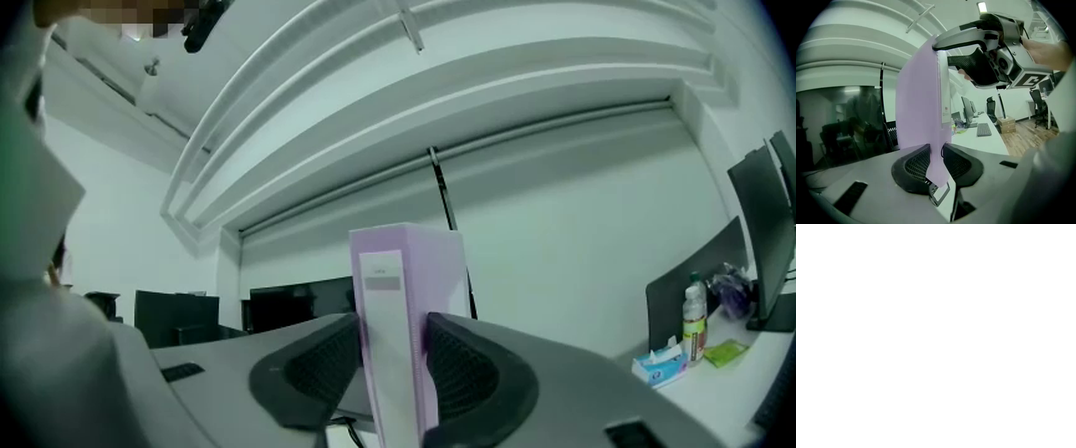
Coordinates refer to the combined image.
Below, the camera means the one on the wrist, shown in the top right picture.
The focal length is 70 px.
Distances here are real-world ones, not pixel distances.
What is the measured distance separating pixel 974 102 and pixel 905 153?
2.854 meters

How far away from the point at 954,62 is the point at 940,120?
0.413 ft

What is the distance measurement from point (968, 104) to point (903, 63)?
3.696 feet

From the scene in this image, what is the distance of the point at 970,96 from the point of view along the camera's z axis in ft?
8.183

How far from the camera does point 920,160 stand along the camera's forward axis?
3.11 inches

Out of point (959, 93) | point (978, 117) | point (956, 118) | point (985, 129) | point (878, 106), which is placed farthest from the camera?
point (959, 93)

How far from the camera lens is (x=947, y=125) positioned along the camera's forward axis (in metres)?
0.111

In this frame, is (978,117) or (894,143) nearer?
(894,143)

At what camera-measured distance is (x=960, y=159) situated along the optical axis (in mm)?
66

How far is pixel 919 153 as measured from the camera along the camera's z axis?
0.259 feet

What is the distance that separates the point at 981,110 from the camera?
7.509 ft

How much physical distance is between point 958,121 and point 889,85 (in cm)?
105.8

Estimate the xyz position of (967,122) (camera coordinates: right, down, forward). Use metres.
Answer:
(0.448, 0.145, 0.906)

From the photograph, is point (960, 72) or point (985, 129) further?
point (985, 129)

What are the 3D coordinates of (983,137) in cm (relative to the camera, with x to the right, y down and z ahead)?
(42.0, 22.4, 49.1)

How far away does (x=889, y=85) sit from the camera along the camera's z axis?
25.34 inches

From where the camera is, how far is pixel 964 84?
2.587 meters
